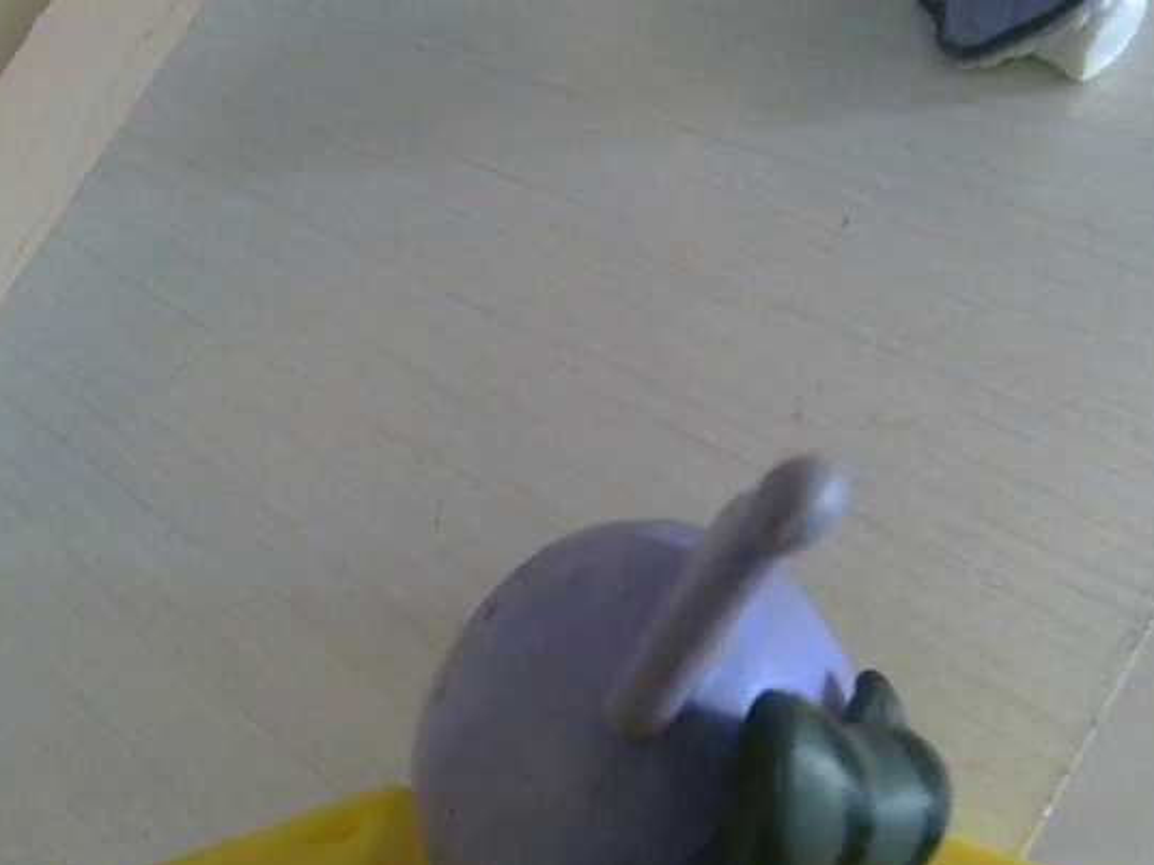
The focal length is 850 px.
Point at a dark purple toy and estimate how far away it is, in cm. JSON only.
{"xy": [593, 698], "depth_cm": 6.9}
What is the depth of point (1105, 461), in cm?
9.5
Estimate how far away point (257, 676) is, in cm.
12.5
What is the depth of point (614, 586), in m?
0.073
